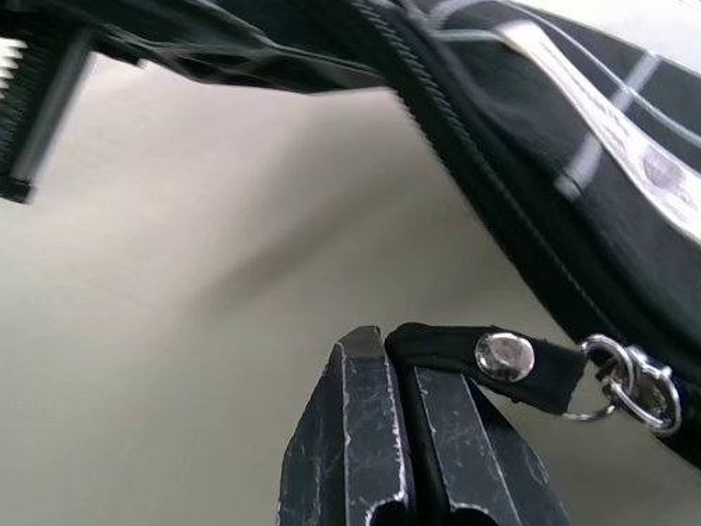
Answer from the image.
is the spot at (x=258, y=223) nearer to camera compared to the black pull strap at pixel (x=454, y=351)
no

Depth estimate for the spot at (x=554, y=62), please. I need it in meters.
0.11 m

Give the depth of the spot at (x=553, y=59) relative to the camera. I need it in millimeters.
109 mm

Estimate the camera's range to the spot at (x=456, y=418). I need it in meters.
0.07 m

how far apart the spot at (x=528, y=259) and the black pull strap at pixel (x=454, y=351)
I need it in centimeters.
2 cm

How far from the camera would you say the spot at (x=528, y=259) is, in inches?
4 in

